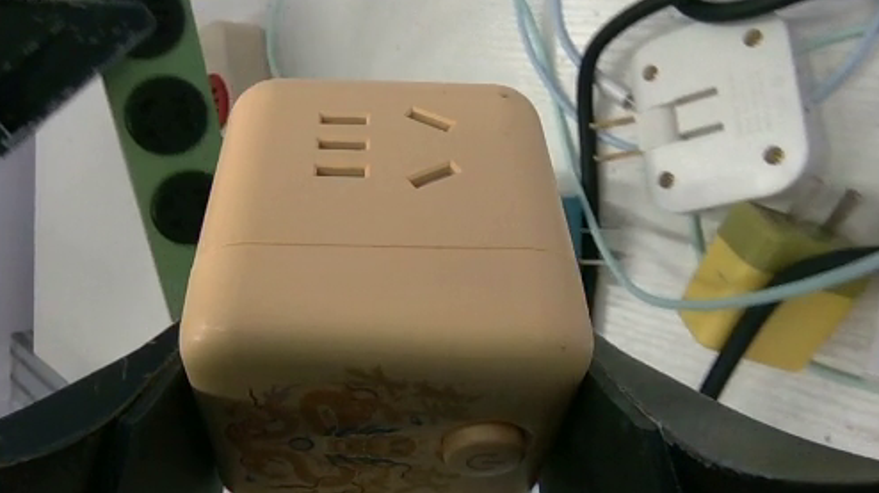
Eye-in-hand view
**Question:** Relative position in the image: is the beige cube plug located at [388, 335] right or left of the yellow plug located at [760, 241]?
**Answer:** Left

**Question:** In terms of the image's left and right, which way does the beige cube plug located at [388, 335] go to reach the white adapter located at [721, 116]?
**Answer:** Right

**Question:** Given a 0.12 m finger opening, is the white adapter too wide?
**Answer:** Nope

